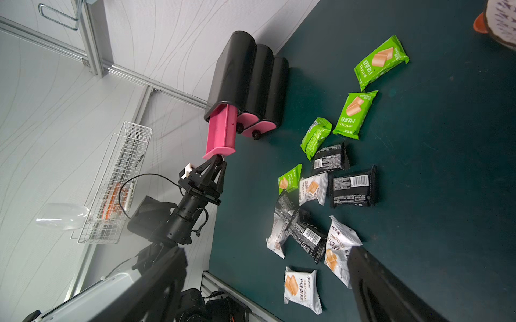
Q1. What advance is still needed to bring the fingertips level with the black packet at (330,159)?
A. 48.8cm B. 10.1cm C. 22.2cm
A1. C. 22.2cm

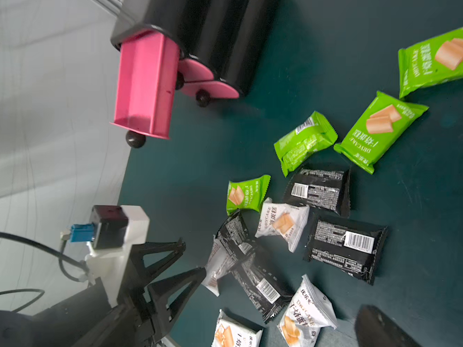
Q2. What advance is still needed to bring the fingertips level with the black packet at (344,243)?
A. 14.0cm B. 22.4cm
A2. A. 14.0cm

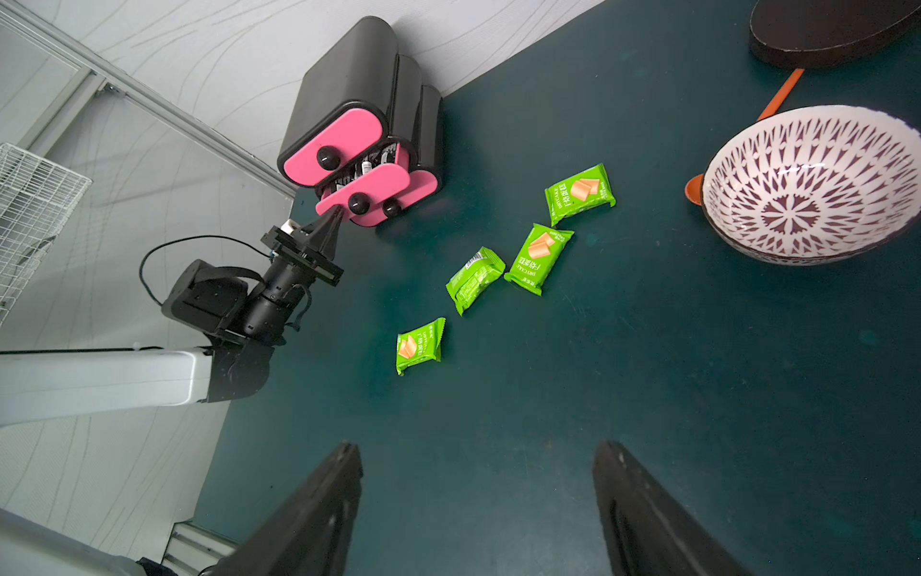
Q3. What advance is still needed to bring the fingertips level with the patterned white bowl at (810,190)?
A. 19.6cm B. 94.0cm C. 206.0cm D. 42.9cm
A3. A. 19.6cm

